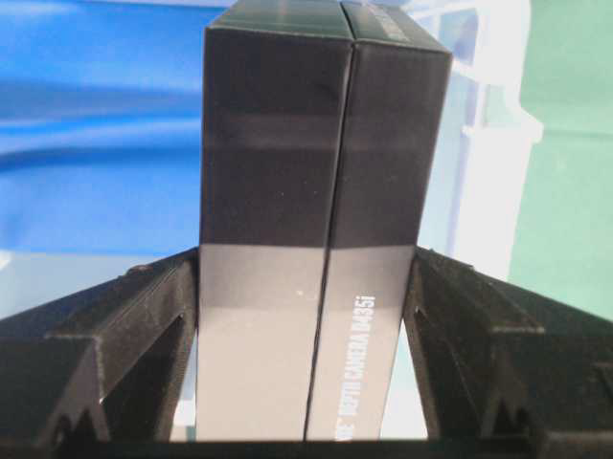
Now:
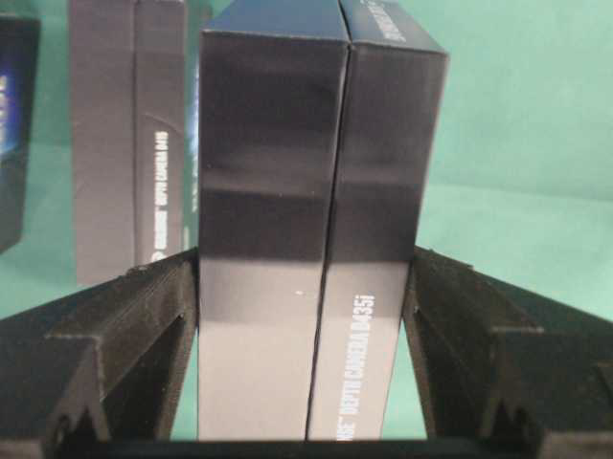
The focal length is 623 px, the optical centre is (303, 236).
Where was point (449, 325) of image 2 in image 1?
on the gripper
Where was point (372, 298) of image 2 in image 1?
moved
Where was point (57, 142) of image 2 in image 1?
hidden
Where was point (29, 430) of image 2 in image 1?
on the gripper
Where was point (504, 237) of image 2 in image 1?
out of view
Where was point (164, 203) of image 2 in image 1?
out of view
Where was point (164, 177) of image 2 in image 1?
out of view
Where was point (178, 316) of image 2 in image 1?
on the gripper
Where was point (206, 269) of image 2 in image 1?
moved
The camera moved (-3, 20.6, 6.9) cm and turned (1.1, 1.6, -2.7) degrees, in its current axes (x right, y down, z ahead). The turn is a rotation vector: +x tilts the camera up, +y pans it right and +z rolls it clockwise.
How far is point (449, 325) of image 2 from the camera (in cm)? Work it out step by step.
In image 1: it moves with the camera, so can't triangulate
Depth ≈ 11.9 cm
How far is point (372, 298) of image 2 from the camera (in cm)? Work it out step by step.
In image 1: it moved, so can't triangulate
Depth ≈ 15.0 cm
